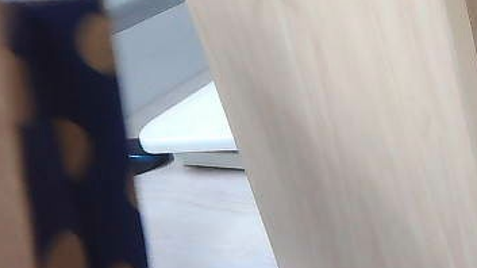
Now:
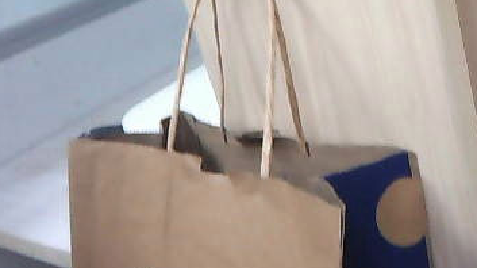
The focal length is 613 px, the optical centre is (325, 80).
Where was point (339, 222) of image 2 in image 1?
moved
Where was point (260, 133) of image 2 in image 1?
moved
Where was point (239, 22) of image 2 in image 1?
[251, 36]
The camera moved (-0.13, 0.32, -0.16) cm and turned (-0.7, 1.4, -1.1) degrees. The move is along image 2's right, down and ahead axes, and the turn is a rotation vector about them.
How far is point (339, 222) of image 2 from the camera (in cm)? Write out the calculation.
Match in image 1: it moved, so can't triangulate
Estimated depth ~ 24.2 cm
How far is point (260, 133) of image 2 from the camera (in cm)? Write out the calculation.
Match in image 1: it moved, so can't triangulate
Estimated depth ~ 38.7 cm
